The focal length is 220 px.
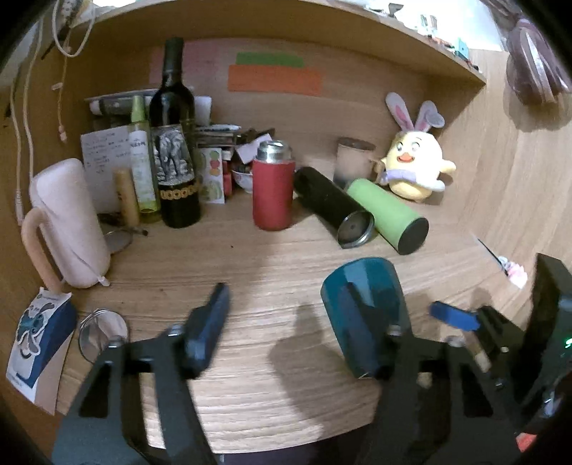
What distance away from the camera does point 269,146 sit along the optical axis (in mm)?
279

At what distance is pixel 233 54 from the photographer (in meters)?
0.338

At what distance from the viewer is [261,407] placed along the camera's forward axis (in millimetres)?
128

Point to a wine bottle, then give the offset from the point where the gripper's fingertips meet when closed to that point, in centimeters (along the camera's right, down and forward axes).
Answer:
(175, 143), offset (-14.8, -15.5, 12.2)

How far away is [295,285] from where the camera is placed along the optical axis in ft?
0.805

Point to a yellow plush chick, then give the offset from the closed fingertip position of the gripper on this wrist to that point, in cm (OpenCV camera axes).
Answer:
(415, 164), offset (29.5, -18.8, 29.0)

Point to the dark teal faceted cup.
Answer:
(365, 308)

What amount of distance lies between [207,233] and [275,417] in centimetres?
26.4

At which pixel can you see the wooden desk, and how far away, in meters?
[268,272], 0.260 meters

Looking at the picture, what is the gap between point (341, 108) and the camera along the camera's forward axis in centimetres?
45.3

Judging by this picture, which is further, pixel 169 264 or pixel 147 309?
pixel 169 264

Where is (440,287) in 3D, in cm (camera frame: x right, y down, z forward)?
(21.6, 7.6, 24.4)

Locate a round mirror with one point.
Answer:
(104, 334)

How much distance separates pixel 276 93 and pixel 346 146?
192 mm

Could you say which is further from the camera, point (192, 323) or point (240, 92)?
point (240, 92)

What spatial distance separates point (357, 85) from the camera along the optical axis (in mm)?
424

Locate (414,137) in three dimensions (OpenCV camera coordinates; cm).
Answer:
(30.8, -22.5, 42.3)

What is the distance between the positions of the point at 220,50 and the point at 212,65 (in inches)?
1.51

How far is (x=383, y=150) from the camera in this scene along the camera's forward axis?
0.536 metres

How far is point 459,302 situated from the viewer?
0.711 ft

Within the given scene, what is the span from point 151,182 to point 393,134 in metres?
0.587

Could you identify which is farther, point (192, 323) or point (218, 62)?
point (218, 62)

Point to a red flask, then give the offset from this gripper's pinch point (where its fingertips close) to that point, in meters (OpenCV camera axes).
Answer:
(272, 189), offset (-0.018, -0.093, 0.166)
